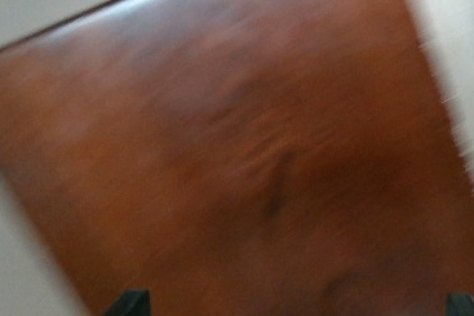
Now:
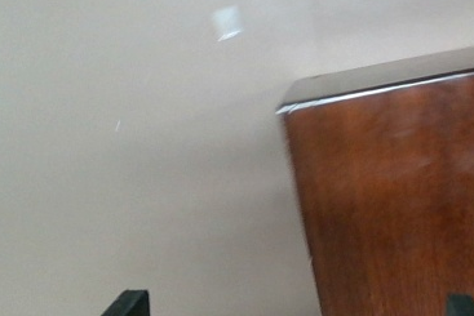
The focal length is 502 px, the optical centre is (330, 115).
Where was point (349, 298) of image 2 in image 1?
[103, 285]
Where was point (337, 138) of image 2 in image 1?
[18, 102]
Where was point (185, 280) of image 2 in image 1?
[31, 288]
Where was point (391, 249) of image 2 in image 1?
[133, 219]
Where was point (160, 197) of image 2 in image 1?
out of view
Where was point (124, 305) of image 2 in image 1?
on the gripper
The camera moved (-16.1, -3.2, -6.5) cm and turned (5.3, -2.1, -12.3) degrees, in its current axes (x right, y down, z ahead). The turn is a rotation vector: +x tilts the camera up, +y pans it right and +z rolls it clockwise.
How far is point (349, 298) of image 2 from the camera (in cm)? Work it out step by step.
In image 1: (103, 285)
Lens distortion: small
Corrected for the turn = (103, 285) rotated by (-5.3, 2.1, 12.3) degrees = (82, 283)
Disparity in x = 82 - 349 = -267 px
Pixels from centre = 82 - 330 = -248 px
Depth = (focal length * move right - pixels from centre * move ahead) / disparity = (502 * (-16.1) - (-248) * (-6.5)) / (-267) = (-8082.2 - 1612) / (-267) = -9694.2 / (-267) = 36.3 cm
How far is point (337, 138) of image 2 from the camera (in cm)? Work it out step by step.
In image 1: (18, 102)
Lens distortion: small
Corrected for the turn = (18, 102) rotated by (-5.3, 2.1, 12.3) degrees = (49, 85)
Disparity in x = 49 - 337 = -288 px
Pixels from centre = 49 - 330 = -281 px
Depth = (focal length * move right - pixels from centre * move ahead) / disparity = (502 * (-16.1) - (-281) * (-6.5)) / (-288) = (-8082.2 - 1826.5) / (-288) = -9908.7 / (-288) = 34.4 cm
